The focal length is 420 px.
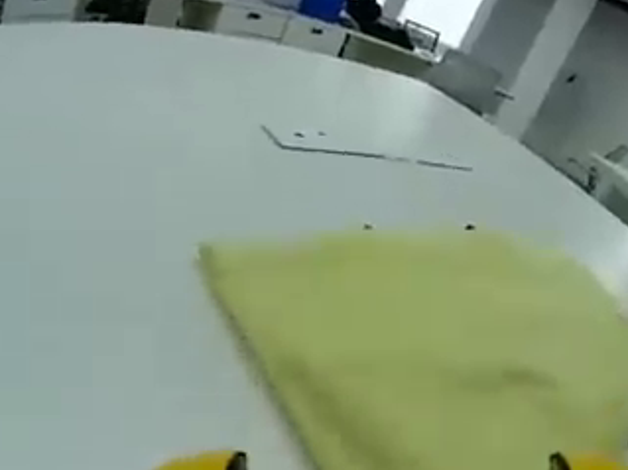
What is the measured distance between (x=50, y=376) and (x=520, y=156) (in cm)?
86.8

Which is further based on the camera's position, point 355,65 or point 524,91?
point 524,91

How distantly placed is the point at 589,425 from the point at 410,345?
124 millimetres

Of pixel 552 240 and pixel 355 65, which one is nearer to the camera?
pixel 552 240

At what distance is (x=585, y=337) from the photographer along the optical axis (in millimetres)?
265

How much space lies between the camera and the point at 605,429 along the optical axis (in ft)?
0.61

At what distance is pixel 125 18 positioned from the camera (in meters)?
3.81

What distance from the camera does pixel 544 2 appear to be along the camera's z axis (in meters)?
3.37

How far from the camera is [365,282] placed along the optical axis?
9.59 inches

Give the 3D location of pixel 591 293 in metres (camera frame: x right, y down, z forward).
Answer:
(0.267, 0.053, 0.335)

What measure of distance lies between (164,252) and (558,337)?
10.48 inches

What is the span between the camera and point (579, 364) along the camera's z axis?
0.766 ft

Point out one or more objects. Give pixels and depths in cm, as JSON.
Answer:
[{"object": "yellow garment", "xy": [436, 362], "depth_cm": 20.1}, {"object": "thin white strip", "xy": [367, 152], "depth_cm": 44.5}]

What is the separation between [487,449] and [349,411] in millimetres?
68

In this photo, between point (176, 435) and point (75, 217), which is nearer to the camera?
point (176, 435)

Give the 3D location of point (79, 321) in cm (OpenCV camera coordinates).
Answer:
(-10.7, 3.4, 16.2)

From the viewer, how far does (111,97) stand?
0.38 metres

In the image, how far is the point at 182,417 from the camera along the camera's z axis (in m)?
0.14
